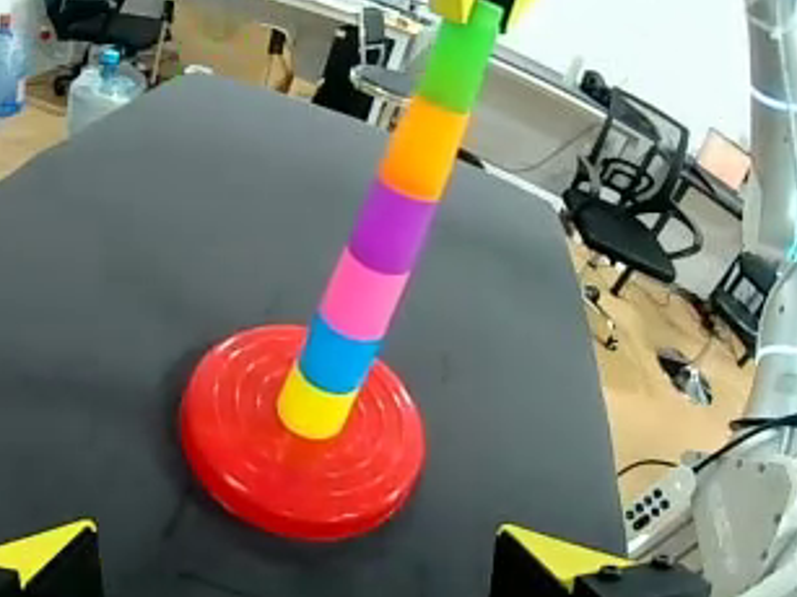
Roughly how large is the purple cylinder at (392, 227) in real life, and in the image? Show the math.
Physical span ~ 4.2 cm
Endpoints: (374, 271), (405, 196)
Apparent span = sqrt((405 - 374)**2 + (271 - 196)**2) = 81 px
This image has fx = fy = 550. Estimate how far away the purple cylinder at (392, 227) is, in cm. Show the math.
Depth = focal length * physical span / apparent span = 550 * 4.2 / 81 = 28.5 cm
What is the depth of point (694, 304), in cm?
299.7
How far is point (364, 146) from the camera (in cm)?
85.2
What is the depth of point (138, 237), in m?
0.50
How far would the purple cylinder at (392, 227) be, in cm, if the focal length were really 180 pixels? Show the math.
Depth = focal length * physical span / apparent span = 180 * 4.2 / 81 = 9.3 cm
